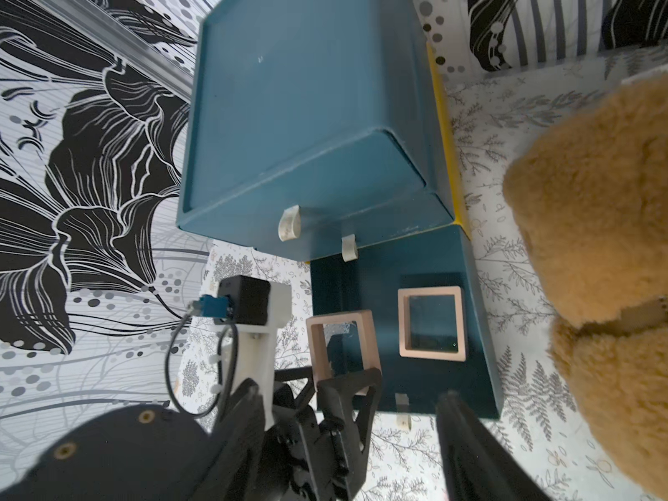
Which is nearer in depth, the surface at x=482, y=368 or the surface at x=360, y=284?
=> the surface at x=482, y=368
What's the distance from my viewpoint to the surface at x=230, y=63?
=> 9.5 inches
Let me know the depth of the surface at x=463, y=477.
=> 3.0 inches
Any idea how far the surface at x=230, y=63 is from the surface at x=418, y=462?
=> 15.9 inches
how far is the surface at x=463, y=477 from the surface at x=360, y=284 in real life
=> 12.1 inches
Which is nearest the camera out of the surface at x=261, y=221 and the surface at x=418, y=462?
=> the surface at x=261, y=221
